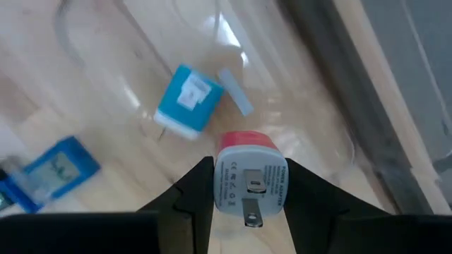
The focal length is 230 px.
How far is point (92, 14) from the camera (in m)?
0.159
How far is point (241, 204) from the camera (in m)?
0.090
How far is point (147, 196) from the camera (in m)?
0.195
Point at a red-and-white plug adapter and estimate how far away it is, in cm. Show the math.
Position in the image: (248, 181)
Edge pixels: (214, 177), (287, 180)
Span in the image = √((287 − 214)² + (180 − 177)²) = 73 px
Real span ≈ 2.9 cm
Distance from the camera = focal length × real span / span in the image = 230 × 2.9 / 73 = 9.1 cm
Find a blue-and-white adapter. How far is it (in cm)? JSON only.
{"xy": [188, 101], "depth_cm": 13.8}
